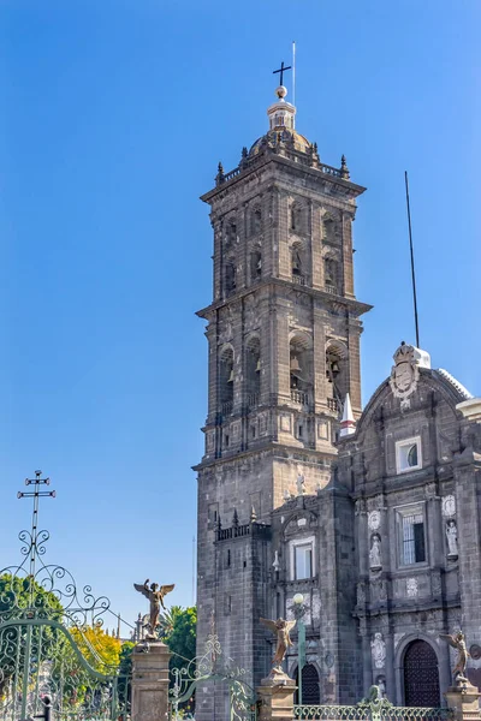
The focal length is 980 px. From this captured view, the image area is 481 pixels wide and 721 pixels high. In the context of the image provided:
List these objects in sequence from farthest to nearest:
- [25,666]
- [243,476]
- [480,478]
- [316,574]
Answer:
[243,476] → [316,574] → [480,478] → [25,666]

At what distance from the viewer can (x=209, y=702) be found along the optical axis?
149 ft

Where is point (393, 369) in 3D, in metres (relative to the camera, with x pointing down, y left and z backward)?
(0.36, -6.10, -39.19)

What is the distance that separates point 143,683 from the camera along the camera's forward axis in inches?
745

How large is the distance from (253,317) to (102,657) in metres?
32.7

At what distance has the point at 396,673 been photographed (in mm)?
36312

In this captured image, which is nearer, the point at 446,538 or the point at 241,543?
the point at 446,538

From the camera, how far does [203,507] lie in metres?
50.5

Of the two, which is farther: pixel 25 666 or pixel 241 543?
pixel 241 543

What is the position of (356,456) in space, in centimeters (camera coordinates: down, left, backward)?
(395, -479, -4066)

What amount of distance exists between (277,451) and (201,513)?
600cm

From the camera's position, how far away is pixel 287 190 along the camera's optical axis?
53.1m

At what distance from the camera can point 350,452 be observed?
41.0 m

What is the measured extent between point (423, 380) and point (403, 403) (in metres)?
1.37

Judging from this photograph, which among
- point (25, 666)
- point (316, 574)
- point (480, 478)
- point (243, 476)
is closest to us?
point (25, 666)

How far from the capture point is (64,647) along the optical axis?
65.7 ft

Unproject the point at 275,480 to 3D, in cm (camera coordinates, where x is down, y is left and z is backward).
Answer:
(570, -169, -4688)

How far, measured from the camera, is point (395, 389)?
39.0 metres

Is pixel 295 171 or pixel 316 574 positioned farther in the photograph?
pixel 295 171

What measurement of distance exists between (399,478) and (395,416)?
253 centimetres

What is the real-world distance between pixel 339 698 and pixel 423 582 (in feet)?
18.3

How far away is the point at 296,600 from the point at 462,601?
5.68 meters

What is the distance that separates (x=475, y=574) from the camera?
33062mm
